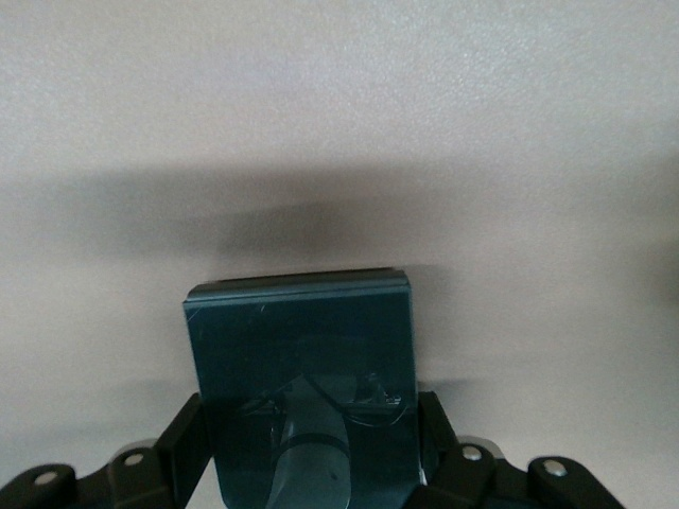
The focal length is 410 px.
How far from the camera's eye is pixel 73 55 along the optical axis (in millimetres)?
123

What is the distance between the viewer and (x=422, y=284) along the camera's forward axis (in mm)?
142

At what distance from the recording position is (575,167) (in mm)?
130

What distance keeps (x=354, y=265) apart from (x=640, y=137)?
0.323 feet

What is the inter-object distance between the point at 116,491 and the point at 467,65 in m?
0.146

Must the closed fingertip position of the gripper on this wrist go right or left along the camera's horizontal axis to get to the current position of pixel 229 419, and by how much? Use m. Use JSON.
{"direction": "left", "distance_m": 0.026}

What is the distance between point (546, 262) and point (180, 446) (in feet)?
0.431

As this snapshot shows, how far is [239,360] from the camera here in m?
0.129

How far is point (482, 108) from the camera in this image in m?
0.125

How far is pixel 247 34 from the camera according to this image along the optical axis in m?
0.121

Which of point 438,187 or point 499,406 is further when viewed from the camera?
point 499,406

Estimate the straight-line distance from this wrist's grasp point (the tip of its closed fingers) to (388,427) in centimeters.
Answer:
4.2

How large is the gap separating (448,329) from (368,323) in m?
0.038

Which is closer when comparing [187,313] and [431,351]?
[187,313]

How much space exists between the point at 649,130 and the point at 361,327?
10.8cm

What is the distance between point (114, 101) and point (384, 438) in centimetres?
13.7

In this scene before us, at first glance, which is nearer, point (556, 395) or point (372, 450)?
point (372, 450)

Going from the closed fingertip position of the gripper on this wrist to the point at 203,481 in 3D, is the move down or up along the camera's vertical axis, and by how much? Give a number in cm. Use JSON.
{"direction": "down", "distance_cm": 3.3}

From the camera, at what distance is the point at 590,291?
142mm

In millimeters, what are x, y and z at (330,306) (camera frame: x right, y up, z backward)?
(-3, -15, -123)

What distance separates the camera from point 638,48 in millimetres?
120

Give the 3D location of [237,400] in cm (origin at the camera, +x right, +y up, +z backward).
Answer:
(-3.4, -4.7, -13.2)

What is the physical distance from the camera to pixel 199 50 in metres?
0.122

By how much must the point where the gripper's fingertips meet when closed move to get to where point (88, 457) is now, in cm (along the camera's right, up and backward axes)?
(-9.3, -2.3, -0.2)

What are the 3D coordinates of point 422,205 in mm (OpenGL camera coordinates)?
(26, 17, -134)
